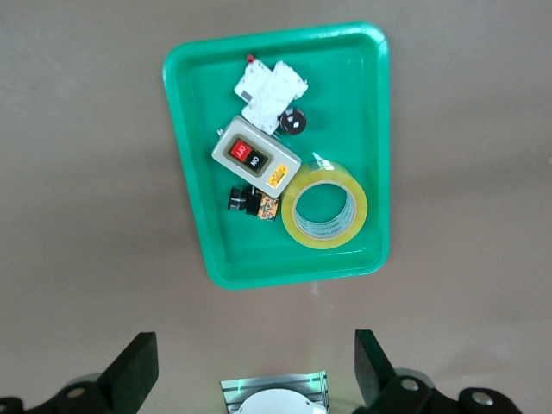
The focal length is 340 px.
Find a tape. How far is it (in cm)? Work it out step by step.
Position in the image: (332, 233)
Edges: (299, 242), (348, 172)
Span in pixels = sqrt((348 - 299)^2 + (242 - 172)^2) = 85 px
Real span: about 11.1 cm
Depth = focal length * real span / span in pixels = 340 * 11.1 / 85 = 44.4 cm
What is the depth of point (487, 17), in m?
0.392
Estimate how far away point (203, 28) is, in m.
0.389
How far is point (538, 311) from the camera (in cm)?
55.6
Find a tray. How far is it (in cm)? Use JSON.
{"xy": [250, 252], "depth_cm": 50.2}
